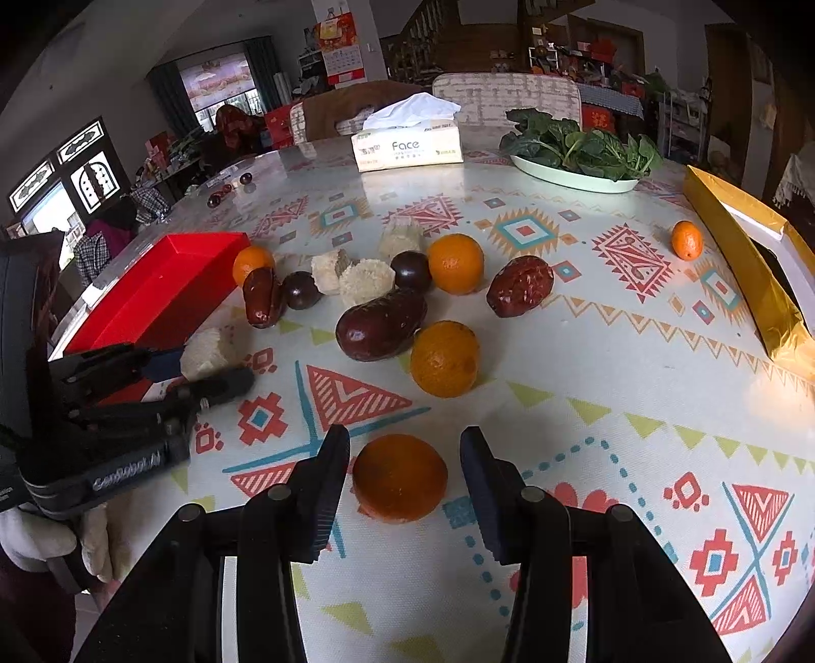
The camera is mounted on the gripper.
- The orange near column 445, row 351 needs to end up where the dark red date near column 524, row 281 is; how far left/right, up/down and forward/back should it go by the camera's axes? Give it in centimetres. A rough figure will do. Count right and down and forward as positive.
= (5, -4, 3)
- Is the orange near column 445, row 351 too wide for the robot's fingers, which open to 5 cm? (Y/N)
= N.
